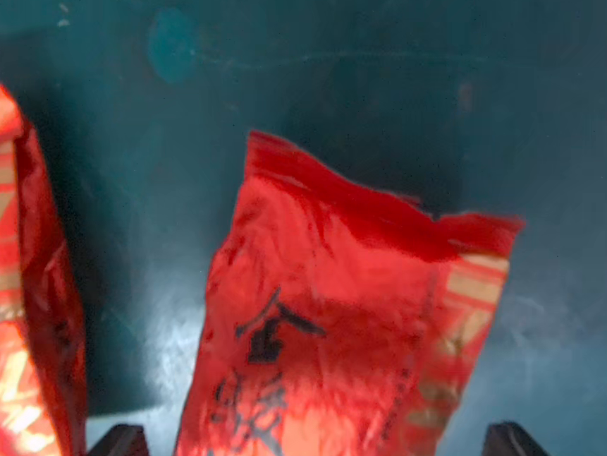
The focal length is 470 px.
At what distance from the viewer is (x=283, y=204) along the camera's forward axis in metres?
0.09

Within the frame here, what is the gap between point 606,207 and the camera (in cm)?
10.6

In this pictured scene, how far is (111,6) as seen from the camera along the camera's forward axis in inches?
4.05

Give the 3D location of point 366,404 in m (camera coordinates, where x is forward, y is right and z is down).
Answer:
(0.087, 0.011, 0.029)

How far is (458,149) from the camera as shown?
0.10 metres

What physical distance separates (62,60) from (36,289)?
0.160 ft

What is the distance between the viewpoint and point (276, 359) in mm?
88

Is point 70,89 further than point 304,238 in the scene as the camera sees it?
Yes

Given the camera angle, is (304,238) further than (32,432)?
No

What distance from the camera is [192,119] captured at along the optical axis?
0.11 meters

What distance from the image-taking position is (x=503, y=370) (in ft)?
0.39

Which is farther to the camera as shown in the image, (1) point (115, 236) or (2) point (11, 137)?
(1) point (115, 236)

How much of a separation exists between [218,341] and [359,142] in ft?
0.16

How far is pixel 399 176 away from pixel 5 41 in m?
0.10

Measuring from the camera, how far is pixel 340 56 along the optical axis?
102mm

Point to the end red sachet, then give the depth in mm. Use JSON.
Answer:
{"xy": [336, 361], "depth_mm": 86}

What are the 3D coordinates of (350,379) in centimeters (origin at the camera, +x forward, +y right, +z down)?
(8.6, 0.8, 2.5)
